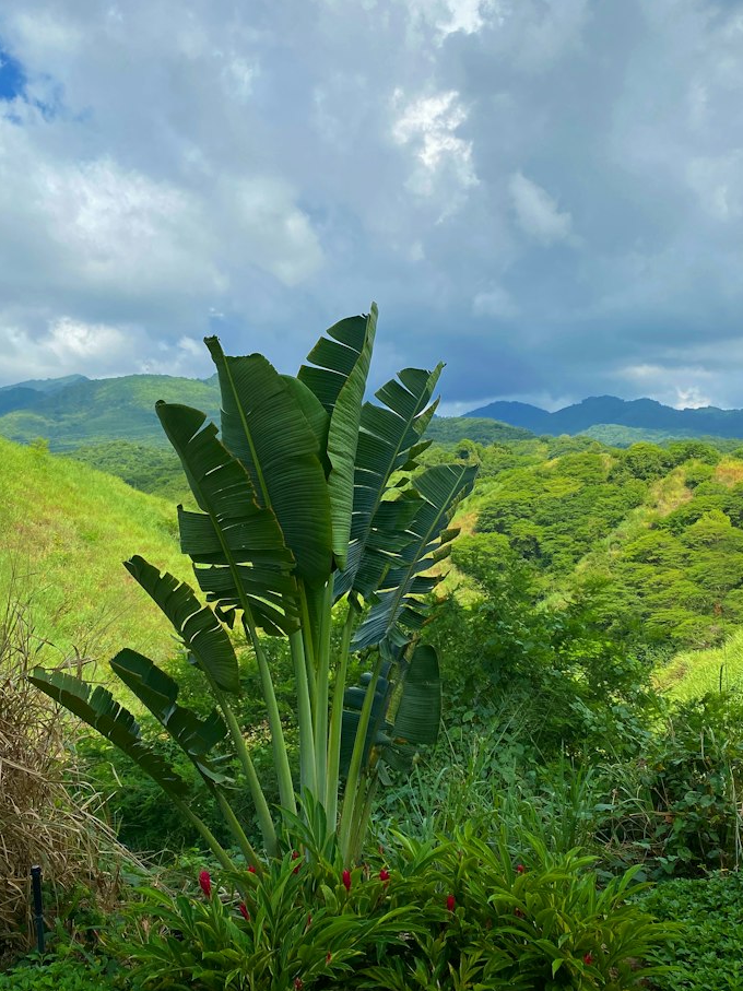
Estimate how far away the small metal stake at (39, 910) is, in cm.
351.8
